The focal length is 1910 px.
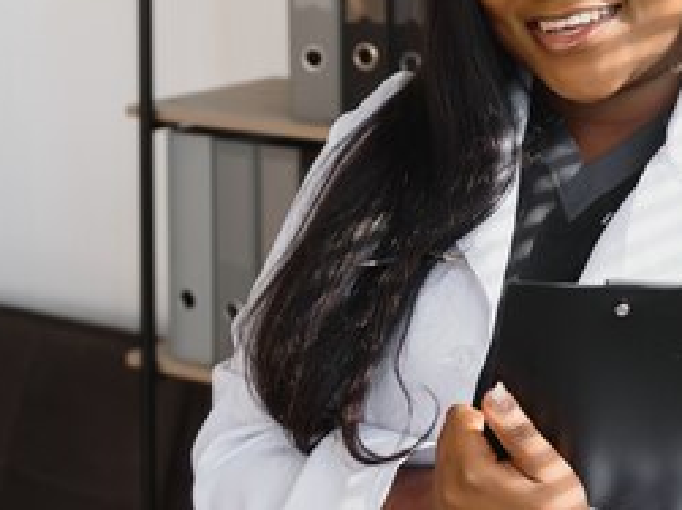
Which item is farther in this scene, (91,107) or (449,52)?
(91,107)

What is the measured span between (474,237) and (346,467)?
0.21m

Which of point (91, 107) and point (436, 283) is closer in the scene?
point (436, 283)

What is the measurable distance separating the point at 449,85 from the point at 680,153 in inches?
7.6

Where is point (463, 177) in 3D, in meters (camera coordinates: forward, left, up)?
(1.51, -0.10, 0.06)

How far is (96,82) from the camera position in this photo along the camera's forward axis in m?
3.25

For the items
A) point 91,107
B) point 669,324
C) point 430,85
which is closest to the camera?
point 669,324

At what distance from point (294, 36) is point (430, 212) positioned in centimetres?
99

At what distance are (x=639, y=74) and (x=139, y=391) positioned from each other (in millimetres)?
1620

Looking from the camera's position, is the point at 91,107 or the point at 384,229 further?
the point at 91,107

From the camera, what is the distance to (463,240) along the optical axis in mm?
1513

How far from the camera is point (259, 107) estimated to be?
259 cm

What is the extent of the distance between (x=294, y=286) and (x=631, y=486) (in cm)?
34

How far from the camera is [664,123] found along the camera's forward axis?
4.98 feet

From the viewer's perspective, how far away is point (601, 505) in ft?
4.49

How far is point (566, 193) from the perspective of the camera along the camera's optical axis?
5.04 ft

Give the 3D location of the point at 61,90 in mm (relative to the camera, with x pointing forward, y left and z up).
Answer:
(3303, 485, 285)

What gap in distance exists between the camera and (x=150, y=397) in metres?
2.73

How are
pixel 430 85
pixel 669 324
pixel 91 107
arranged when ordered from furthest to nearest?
1. pixel 91 107
2. pixel 430 85
3. pixel 669 324

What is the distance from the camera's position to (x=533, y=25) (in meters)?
1.46

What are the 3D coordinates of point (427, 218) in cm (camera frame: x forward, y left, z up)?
(152, -7, 3)

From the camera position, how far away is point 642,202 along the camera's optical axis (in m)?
1.46

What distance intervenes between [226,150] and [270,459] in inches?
40.8
